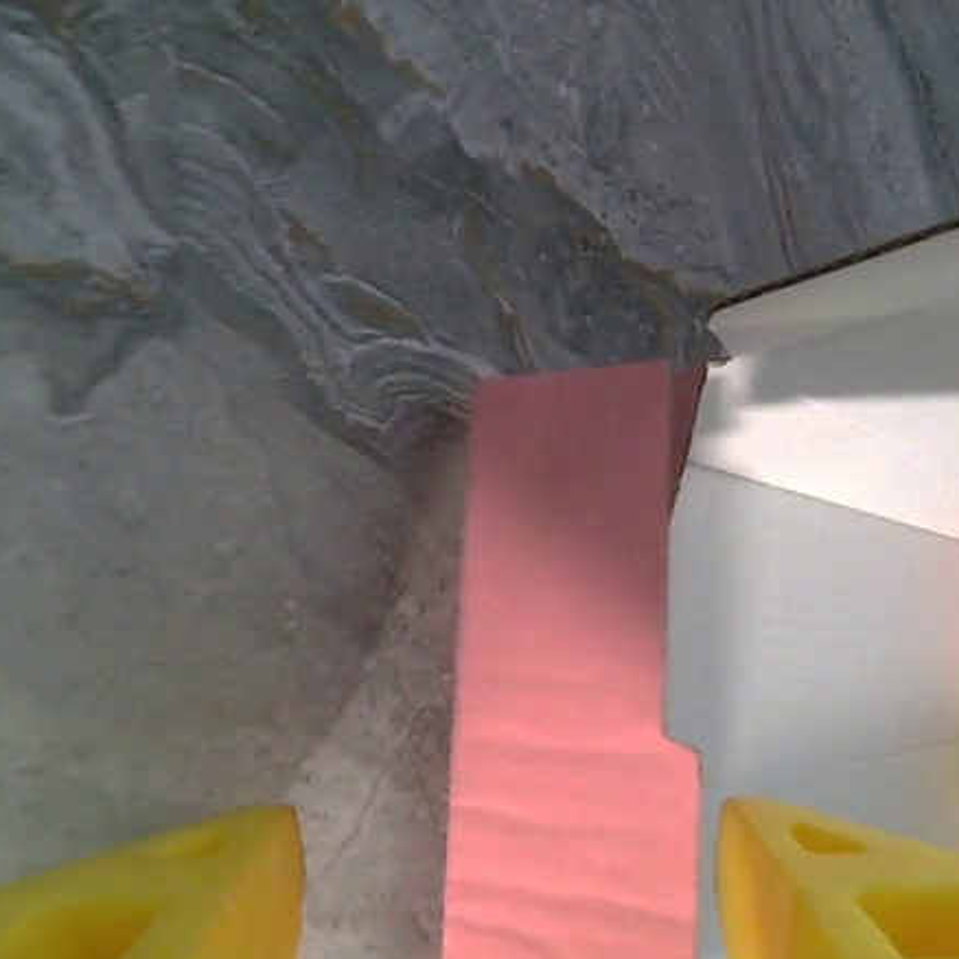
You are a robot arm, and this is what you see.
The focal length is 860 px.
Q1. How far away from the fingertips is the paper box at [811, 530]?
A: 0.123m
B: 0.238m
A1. A

